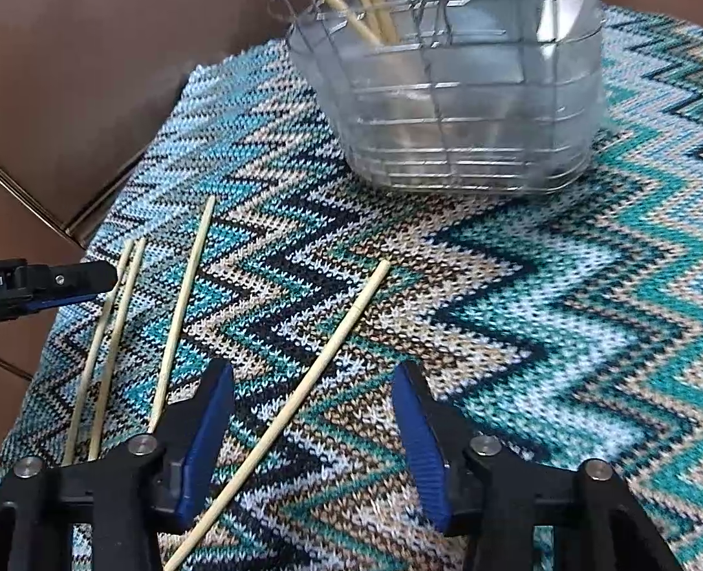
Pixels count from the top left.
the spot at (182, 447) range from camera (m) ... 0.08
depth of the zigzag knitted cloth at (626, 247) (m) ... 0.16
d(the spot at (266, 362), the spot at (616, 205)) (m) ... 0.20
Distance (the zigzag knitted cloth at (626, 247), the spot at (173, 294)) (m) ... 0.26
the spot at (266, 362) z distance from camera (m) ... 0.19
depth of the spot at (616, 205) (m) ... 0.17
